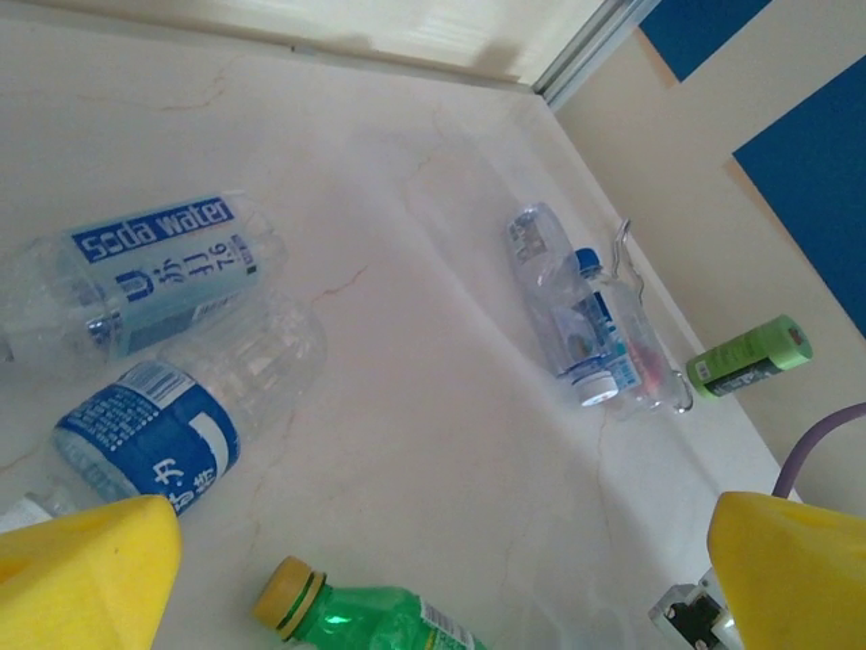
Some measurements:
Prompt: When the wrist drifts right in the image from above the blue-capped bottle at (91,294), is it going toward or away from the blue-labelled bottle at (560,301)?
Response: toward

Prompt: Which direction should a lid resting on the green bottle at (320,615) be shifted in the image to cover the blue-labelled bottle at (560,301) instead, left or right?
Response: right

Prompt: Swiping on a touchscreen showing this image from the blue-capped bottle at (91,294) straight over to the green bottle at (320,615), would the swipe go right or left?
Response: right

